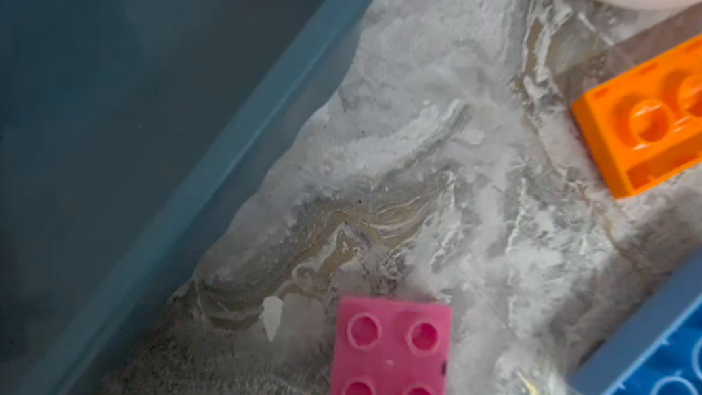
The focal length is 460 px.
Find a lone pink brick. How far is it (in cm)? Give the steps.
Location: (391, 362)
Edge pixels: (333, 357), (446, 366)
Size in the image = sqrt((446 - 333)**2 + (366 - 357)**2) = 113 px
True size ~ 3.1 cm
Distance = focal length * true size / size in the image = 460 * 3.1 / 113 = 12.6 cm
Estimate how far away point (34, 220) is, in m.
0.140
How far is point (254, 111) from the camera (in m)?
0.078
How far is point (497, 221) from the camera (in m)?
0.145
